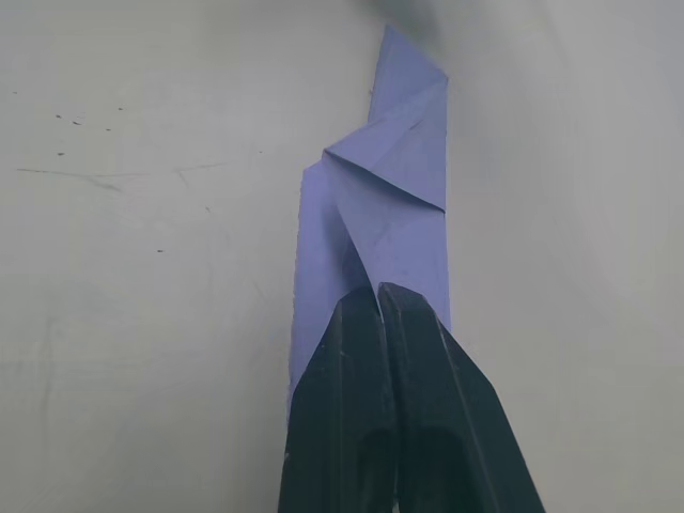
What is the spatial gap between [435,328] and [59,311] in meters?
0.089

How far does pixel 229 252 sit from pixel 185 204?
0.020 meters

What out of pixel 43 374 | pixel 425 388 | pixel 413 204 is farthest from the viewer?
pixel 413 204

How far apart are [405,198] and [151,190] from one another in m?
0.075

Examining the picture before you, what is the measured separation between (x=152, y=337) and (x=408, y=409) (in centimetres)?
7.2

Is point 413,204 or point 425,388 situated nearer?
point 425,388

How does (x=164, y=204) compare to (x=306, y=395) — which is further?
(x=164, y=204)

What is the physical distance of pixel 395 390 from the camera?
2.48 inches

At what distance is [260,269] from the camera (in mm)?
117

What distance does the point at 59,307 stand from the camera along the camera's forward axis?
10.0 cm

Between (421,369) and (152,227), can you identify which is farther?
(152,227)

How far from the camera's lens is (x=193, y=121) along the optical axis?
0.133 m

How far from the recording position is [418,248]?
12.5 cm

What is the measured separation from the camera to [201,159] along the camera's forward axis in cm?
12.8

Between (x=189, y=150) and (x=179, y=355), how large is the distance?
0.062 m

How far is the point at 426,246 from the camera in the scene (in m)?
0.128

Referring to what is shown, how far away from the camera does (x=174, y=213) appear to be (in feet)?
0.389

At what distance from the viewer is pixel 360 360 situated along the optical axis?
6.6cm

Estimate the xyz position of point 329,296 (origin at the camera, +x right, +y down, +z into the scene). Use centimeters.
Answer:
(-0.3, 1.1, 10.3)

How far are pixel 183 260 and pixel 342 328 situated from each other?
0.199ft

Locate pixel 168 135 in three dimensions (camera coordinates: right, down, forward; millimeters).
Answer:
(-53, -36, 128)

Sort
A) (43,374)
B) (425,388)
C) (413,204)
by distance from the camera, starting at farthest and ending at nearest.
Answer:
(413,204), (43,374), (425,388)

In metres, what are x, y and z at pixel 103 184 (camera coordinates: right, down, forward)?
(-0.067, -0.019, 0.116)
